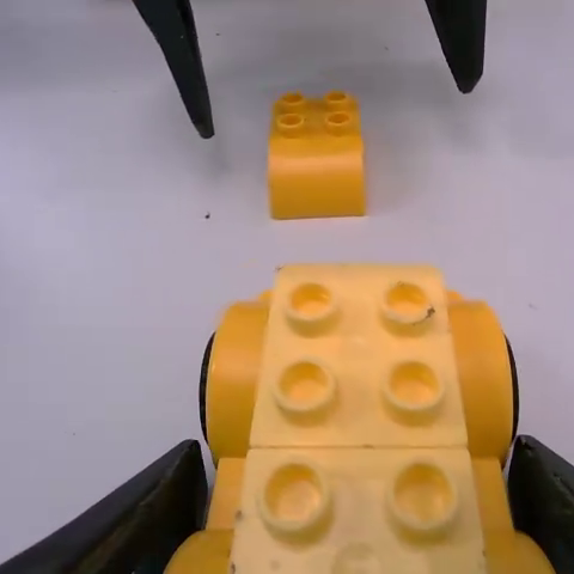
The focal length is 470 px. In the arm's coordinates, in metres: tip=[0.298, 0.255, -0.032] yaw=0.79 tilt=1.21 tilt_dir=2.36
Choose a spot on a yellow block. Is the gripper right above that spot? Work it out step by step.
Yellow block: pixel (339, 511)
Where the gripper would land: (358, 464)
Offset right in the image ≈ -0.003 m
Offset up in the image ≈ -0.018 m
Image right, in the arm's axes = (cos(yaw), sin(yaw)) = (cos(0.79), sin(0.79)) = (0.704, 0.710)
Image up, in the arm's axes = (-sin(yaw), cos(yaw)) = (-0.710, 0.704)
Move = offset right * image right + offset up * image up = -0.003 * (0.704, 0.710) + (-0.018) * (-0.710, 0.704) = (0.011, -0.015) m
Goal = tip + move = (0.298, 0.255) + (0.011, -0.015) = (0.309, 0.240) m
Length of the move = sqrt(0.011^2 + (-0.015)^2) = 0.019 m
Lined up (within 0.02 m)? 0.019 < 0.02, so yes
